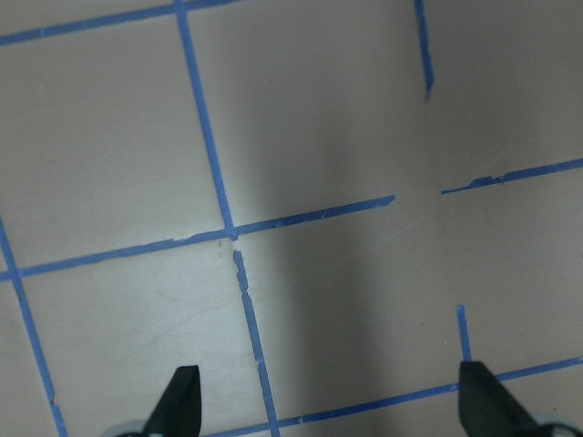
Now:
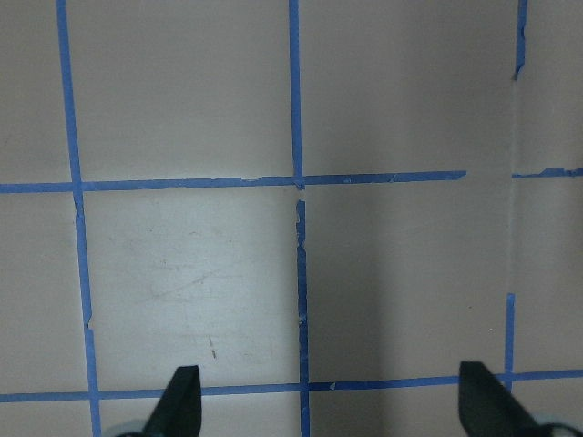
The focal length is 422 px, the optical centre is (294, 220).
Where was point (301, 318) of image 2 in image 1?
[258, 362]
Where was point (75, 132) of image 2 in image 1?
[1, 222]
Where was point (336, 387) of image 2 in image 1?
[305, 420]
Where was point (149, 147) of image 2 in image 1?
[77, 225]
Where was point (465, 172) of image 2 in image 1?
[393, 197]
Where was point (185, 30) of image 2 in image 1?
[89, 104]
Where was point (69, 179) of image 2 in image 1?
[5, 268]
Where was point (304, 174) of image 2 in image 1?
[235, 225]
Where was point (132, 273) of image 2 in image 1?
[85, 347]
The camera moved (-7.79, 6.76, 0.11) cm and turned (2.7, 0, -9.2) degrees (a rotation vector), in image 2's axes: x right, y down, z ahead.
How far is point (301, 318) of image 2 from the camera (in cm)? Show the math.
In image 1: (258, 362)
Lens distortion: small
Corrected for the turn = (258, 362) rotated by (-2.7, 0, 9.2) degrees = (233, 377)
Disparity in x = 233 - 301 = -68 px
Pixels from centre = 233 - 294 = -61 px
Depth = (focal length · move right - pixels from centre · move ahead) / disparity = (422 · (-7.79) - (-61) · 0.11) / (-68) = (-3287.38 - (-6.71)) / (-68) = -3280.67 / (-68) = 48.2 cm
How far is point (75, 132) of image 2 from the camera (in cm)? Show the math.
In image 1: (1, 222)
Lens distortion: small
Corrected for the turn = (1, 222) rotated by (-2.7, 0, 9.2) degrees = (3, 195)
Disparity in x = 3 - 75 = -72 px
Pixels from centre = 3 - 294 = -291 px
Depth = (focal length · move right - pixels from centre · move ahead) / disparity = (422 · (-7.79) - (-291) · 0.11) / (-72) = (-3287.38 - (-32.01)) / (-72) = -3255.37 / (-72) = 45.2 cm
